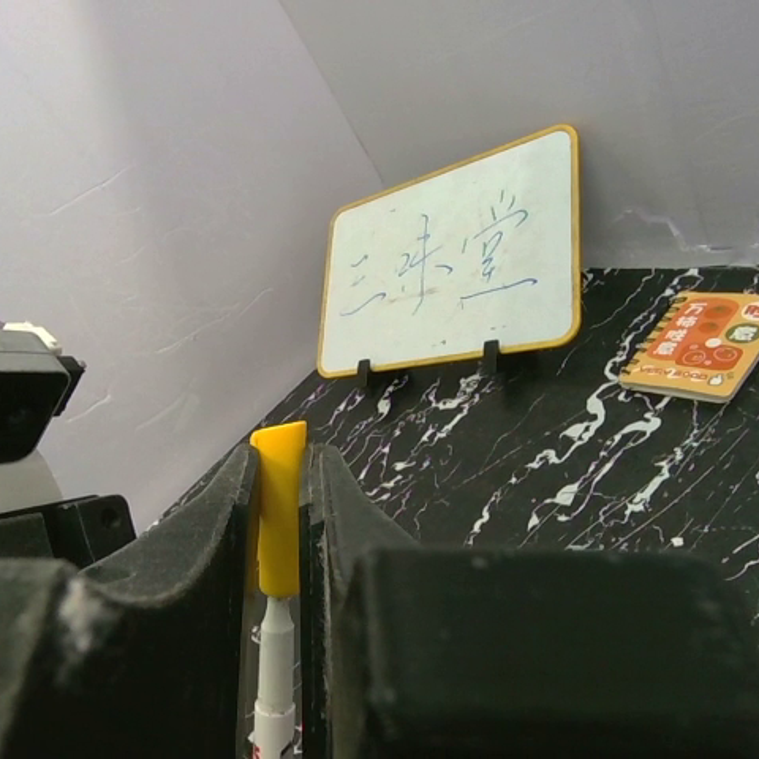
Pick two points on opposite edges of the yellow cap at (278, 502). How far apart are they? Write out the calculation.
True span ≈ 4.2 cm
Opposite edges: (278, 426), (278, 596)
Span in the image = 596 - 426 = 170 px
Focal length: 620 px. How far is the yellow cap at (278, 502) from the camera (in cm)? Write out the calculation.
Distance = focal length × true span / span in the image = 620 × 4.2 / 170 = 15.3 cm
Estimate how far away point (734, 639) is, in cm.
3.1
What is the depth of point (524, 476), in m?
0.459
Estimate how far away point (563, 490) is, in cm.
42.9
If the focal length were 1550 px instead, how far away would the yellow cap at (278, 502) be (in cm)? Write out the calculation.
Distance = focal length × true span / span in the image = 1550 × 4.2 / 170 = 38.3 cm
